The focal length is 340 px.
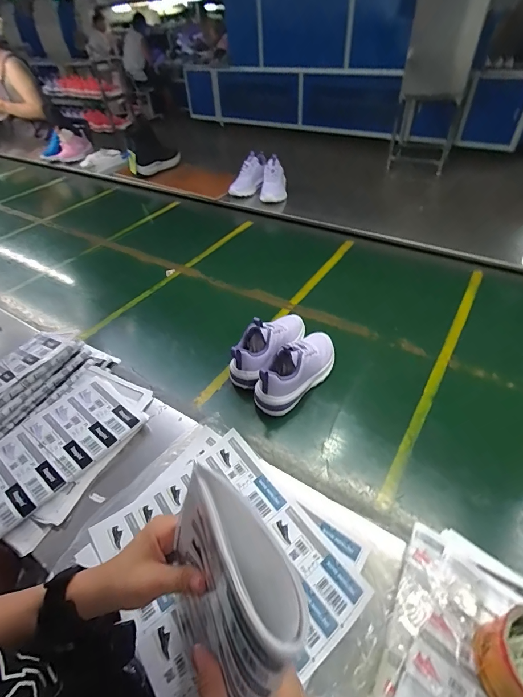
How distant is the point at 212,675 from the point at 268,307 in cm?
70.3

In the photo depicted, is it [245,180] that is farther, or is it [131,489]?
[245,180]

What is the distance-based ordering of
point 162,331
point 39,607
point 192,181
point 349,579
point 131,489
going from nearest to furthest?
point 39,607 < point 349,579 < point 131,489 < point 162,331 < point 192,181

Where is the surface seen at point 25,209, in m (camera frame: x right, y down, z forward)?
(-1.031, -0.610, 1.509)

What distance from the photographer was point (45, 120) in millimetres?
2141

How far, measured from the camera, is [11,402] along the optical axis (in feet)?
1.837

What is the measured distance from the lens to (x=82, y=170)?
1.632m

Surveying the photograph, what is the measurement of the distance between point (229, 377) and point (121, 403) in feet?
0.661

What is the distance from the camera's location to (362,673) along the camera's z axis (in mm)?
343

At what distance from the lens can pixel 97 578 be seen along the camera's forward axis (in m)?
0.314

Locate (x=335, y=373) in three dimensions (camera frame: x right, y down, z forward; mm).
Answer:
(144, 48, 667)

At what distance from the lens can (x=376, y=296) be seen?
1.319 m

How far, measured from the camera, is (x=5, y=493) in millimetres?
477

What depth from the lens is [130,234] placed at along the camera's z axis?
1235mm

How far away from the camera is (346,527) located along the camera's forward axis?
0.440 metres

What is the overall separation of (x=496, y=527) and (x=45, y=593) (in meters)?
0.546

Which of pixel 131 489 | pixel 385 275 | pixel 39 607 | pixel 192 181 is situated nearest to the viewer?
pixel 39 607

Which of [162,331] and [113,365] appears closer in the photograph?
[113,365]

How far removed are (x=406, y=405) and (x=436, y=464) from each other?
0.352 feet

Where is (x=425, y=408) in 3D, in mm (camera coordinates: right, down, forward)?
(286, 105, 602)

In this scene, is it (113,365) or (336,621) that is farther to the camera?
(113,365)

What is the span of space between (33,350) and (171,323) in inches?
11.35

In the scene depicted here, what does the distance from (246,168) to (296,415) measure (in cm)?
102.1
